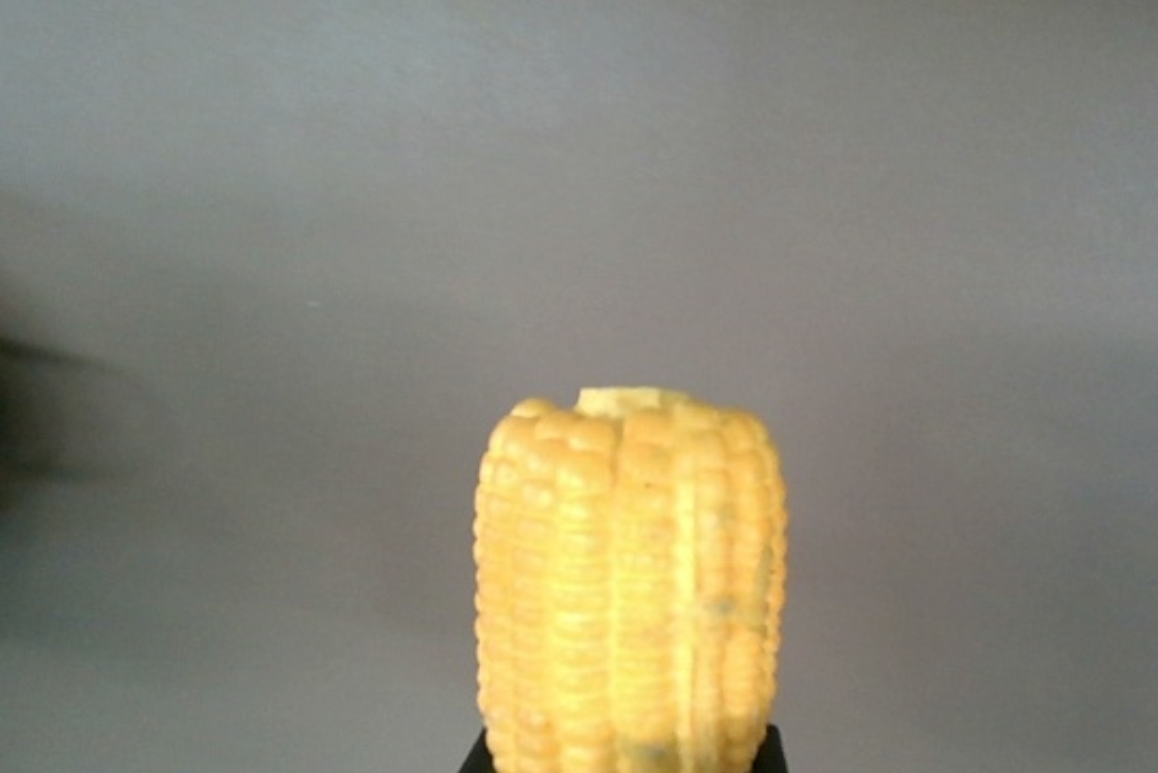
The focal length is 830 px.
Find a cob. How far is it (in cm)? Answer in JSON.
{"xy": [630, 508], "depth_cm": 12.6}
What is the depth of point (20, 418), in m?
0.435
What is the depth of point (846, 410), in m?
0.385
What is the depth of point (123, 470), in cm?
43.8
